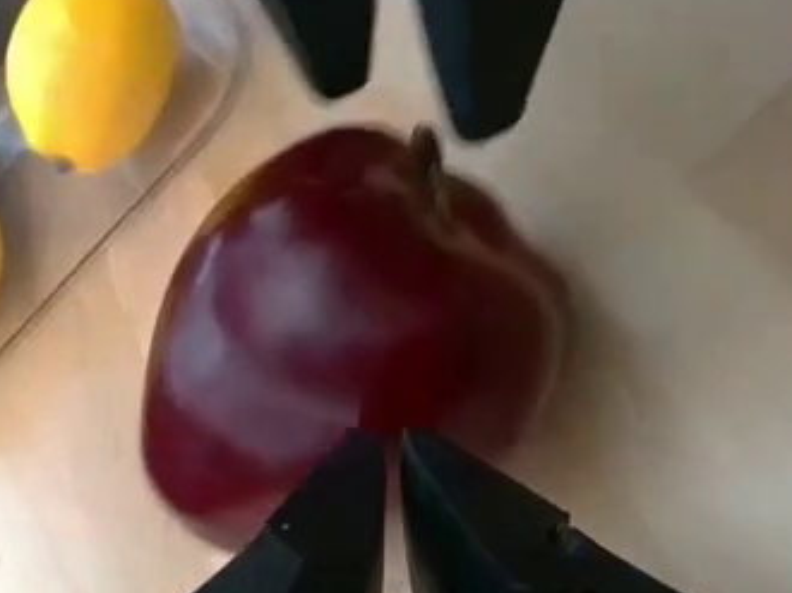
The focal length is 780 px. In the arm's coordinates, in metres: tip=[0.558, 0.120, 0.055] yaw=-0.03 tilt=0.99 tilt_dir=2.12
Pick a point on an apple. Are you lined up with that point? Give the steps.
Apple: at (351, 334)
Where the gripper would land if lowered vertically: (566, 520)
Gap right in the image ≈ -0.005 m
Gap up in the image ≈ 0.019 m
Image right, in the arm's axes = (cos(yaw), sin(yaw)) = (cos(-0.03), sin(-0.03)) = (1.000, -0.030)
Image up, in the arm's axes = (-sin(yaw), cos(yaw)) = (0.030, 1.000)
Move = gap right × image right + gap up × image up = -0.005 × (1.000, -0.030) + 0.019 × (0.030, 1.000) = (-0.004, 0.019) m
Goal = tip + move = (0.558, 0.120) + (-0.004, 0.019) = (0.554, 0.139) m
Length of the move = √((-0.004)² + 0.019²) = 0.019 m
Lined up (within 0.02 m)? 0.019 < 0.02, so yes
